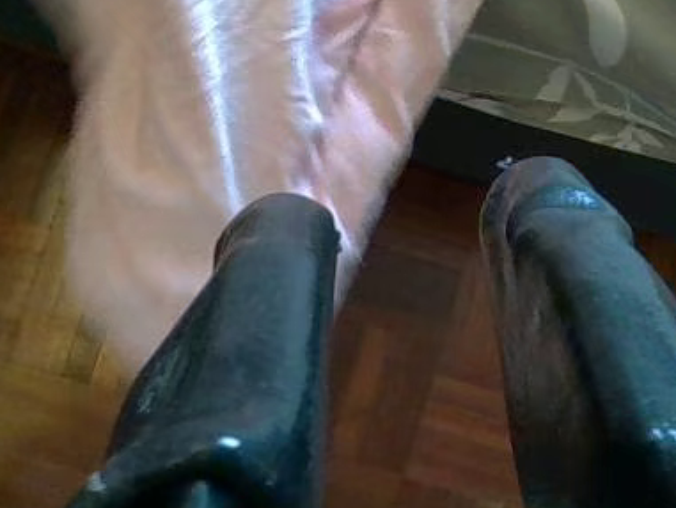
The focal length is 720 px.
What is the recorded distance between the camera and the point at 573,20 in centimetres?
35.7

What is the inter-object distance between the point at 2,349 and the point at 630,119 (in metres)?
0.579

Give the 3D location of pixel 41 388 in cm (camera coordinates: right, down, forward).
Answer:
(-27.9, 12.7, 67.8)

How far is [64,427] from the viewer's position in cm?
67.6

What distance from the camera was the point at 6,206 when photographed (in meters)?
0.690

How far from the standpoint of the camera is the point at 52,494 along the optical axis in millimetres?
665

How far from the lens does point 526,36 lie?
0.381m

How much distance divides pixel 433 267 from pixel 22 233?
0.400 metres

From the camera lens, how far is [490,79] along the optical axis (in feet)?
1.432

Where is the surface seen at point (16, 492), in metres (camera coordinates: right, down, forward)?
(-0.299, 0.222, 0.664)

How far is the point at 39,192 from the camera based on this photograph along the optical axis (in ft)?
2.293

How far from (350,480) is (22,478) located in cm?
30.8

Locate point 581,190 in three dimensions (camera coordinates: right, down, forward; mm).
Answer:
(29, -8, 84)

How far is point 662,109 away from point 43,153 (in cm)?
55.7

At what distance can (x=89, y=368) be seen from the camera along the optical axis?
68.6cm

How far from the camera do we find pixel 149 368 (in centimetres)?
7.5
